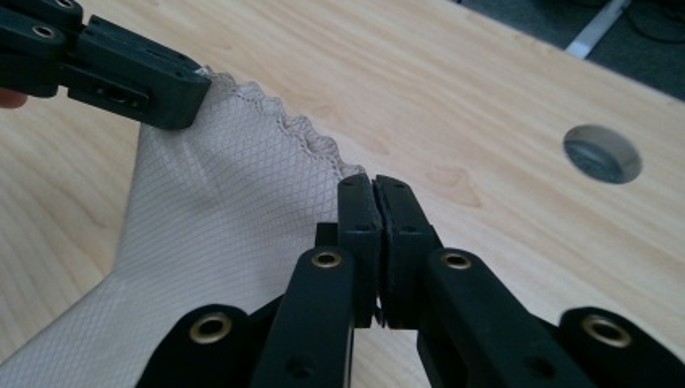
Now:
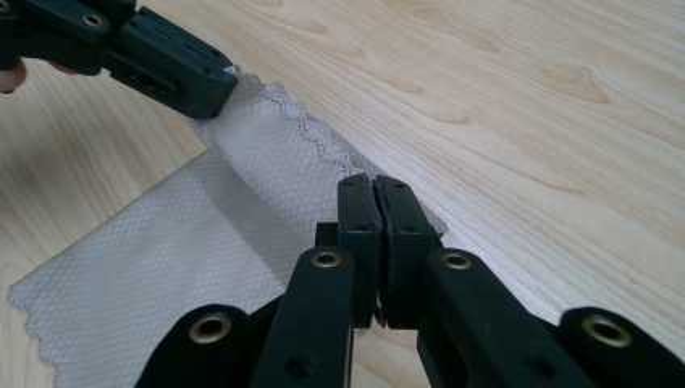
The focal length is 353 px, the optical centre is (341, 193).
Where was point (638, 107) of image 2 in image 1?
[505, 210]
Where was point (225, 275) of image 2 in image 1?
out of view
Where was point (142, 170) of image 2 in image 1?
[27, 309]
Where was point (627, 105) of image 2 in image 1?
[496, 209]
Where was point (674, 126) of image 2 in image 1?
[532, 229]
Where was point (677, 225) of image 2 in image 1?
hidden
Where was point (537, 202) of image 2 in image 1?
hidden
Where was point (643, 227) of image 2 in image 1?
hidden
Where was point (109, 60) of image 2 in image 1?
moved
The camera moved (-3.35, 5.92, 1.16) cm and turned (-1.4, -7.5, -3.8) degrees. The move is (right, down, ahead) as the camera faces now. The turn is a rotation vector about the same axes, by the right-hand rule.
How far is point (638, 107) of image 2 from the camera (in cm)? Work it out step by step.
In image 1: (505, 210)
Lens distortion: small
With the camera's turn undone = (505, 210) rotated by (1.4, 7.5, 3.8) degrees = (564, 216)
Disparity in y = 216 - 107 = 109 px
Pixels from centre = 216 - 193 = 23 px
Depth = (focal length * move down - pixels from centre * move ahead) / disparity = (353 * 5.92 - 23 * 1.16) / 109 = (2089.76 - 26.68) / 109 = 2063.08 / 109 = 18.9 cm
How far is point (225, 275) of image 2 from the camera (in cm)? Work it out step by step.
In image 1: out of view, so can't triangulate
Estimated depth: about 16.1 cm
